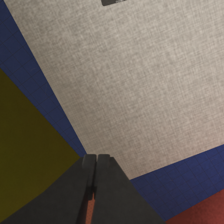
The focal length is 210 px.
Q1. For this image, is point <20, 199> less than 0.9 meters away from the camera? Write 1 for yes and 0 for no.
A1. 1

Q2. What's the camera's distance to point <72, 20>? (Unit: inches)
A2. The camera is 12.8 inches from point <72, 20>.

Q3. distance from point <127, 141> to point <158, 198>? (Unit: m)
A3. Around 0.160 meters, point to point.

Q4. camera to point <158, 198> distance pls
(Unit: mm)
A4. Looks like 448 millimeters.

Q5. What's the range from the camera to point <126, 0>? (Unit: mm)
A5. I'd say 318 millimeters.

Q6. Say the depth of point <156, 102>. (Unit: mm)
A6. Roughly 373 millimeters from the viewpoint.

